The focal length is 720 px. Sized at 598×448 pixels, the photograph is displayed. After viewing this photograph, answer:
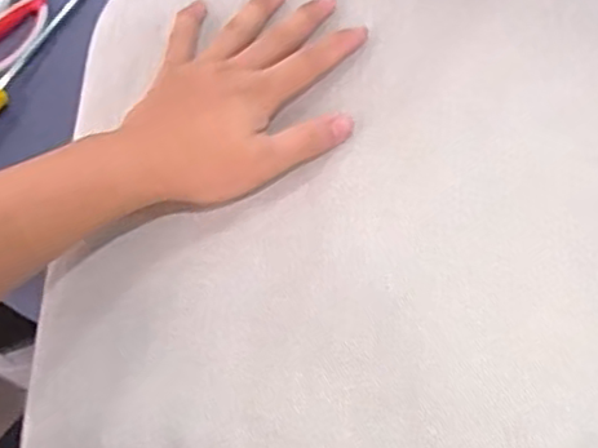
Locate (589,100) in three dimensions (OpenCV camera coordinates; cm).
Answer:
(20.2, -8.6, 48.4)

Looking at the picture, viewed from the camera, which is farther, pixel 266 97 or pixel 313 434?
pixel 266 97

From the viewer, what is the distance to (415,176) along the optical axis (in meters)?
0.475

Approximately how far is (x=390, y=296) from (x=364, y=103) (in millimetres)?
141

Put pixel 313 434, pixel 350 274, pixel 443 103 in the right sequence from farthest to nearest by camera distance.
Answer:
pixel 443 103
pixel 350 274
pixel 313 434

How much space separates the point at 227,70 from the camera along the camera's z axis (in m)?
0.490

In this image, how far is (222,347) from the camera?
43.8 cm

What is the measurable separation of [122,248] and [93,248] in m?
0.020

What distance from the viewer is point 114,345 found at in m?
0.453

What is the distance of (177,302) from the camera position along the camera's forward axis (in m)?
0.456

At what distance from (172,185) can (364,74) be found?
0.531ft

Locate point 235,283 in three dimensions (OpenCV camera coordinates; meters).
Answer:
(-0.038, 0.037, 0.454)

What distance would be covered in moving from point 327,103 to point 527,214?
15.6 centimetres

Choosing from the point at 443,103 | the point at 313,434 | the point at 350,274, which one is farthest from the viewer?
the point at 443,103

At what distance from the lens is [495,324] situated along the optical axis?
426mm

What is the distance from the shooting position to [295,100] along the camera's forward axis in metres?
0.505

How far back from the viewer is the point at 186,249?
467 millimetres

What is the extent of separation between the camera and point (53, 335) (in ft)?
1.537

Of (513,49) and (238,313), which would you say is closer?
(238,313)

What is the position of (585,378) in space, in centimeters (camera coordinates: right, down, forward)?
(16.8, 9.0, 40.5)

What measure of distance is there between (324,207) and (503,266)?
0.395 ft

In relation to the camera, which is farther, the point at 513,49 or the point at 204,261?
the point at 513,49

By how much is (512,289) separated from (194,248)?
203mm
